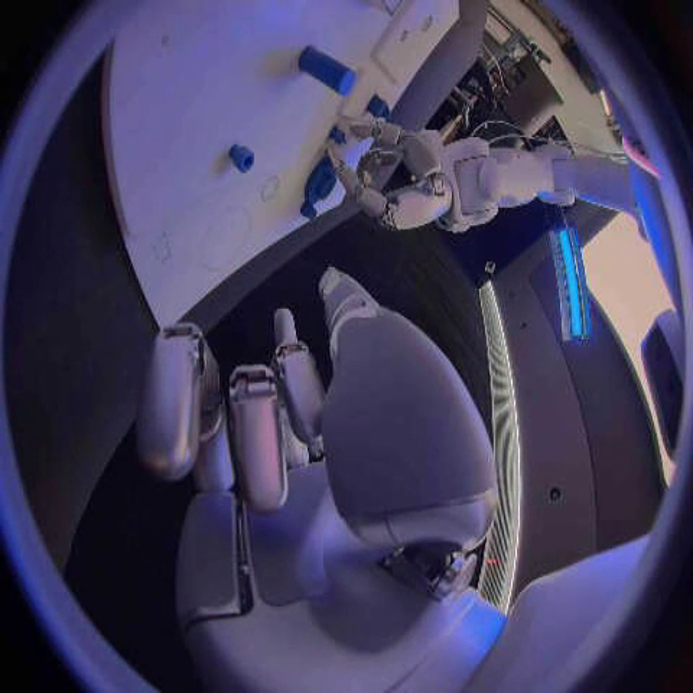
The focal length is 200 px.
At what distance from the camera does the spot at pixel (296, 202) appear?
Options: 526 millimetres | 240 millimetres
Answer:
240 millimetres
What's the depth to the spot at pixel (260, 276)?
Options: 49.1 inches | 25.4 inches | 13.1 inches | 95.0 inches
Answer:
13.1 inches
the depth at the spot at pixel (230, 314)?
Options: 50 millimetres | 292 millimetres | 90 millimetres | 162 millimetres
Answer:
292 millimetres
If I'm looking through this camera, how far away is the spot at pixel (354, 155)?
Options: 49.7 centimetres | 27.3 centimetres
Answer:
27.3 centimetres
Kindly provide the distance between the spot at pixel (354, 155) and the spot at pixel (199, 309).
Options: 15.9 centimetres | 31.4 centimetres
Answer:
31.4 centimetres
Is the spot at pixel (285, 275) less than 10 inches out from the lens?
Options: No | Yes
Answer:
No
